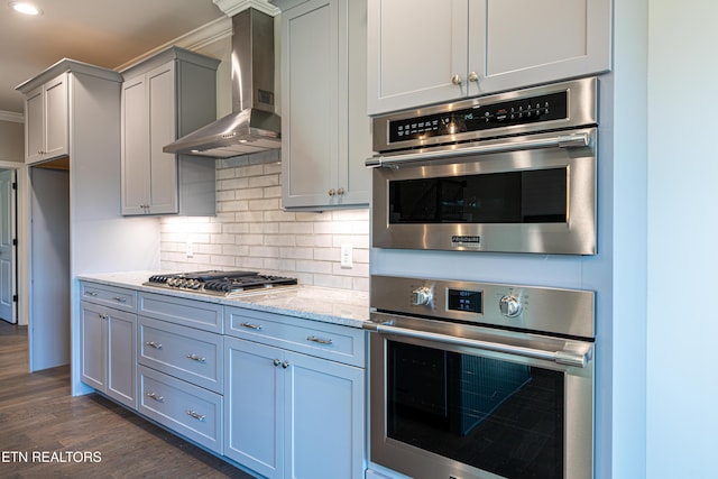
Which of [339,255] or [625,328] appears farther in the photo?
[339,255]

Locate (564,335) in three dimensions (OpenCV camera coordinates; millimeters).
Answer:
(582, 273, 1346)

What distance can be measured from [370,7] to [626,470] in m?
1.78

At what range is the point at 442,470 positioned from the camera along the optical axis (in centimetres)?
162

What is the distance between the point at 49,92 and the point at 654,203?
14.3 ft

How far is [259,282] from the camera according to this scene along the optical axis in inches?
109

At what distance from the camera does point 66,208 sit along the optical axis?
4.70 meters

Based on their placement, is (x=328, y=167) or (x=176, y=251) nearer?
(x=328, y=167)

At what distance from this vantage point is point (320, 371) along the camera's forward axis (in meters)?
2.02

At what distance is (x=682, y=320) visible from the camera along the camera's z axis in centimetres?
169

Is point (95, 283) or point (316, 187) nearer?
point (316, 187)

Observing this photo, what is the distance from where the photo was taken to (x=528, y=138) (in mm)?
1397

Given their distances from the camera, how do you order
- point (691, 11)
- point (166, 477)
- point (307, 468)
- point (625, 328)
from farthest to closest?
1. point (166, 477)
2. point (307, 468)
3. point (691, 11)
4. point (625, 328)

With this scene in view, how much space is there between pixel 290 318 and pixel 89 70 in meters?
2.93

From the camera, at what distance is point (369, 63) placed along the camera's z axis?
1.81 metres

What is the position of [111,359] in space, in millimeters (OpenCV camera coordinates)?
(-1778, 863, 3420)

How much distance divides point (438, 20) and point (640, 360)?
134 cm

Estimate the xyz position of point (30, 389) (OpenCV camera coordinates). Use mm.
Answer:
(-2658, 1218, 3854)

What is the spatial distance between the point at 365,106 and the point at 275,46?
122cm

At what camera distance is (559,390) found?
4.45ft

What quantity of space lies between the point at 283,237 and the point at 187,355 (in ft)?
3.04

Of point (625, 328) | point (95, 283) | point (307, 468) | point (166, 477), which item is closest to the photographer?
point (625, 328)

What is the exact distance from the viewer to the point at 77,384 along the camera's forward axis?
3.75 meters
